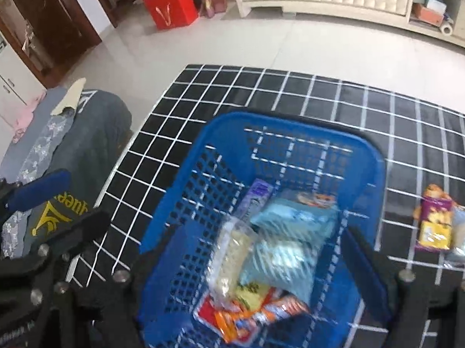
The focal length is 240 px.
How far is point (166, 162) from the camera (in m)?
0.351
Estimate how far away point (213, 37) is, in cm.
134.2
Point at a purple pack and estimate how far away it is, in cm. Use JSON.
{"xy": [261, 191], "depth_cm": 29.3}
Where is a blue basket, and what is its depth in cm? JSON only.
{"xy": [239, 147], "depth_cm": 25.9}
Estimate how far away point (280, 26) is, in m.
1.280
